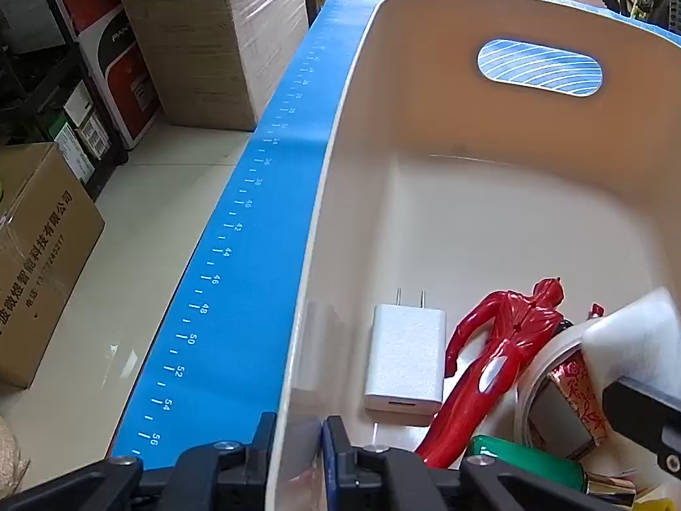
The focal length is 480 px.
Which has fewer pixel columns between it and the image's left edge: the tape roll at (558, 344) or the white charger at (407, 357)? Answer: The white charger.
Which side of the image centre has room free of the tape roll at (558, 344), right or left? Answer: Left.
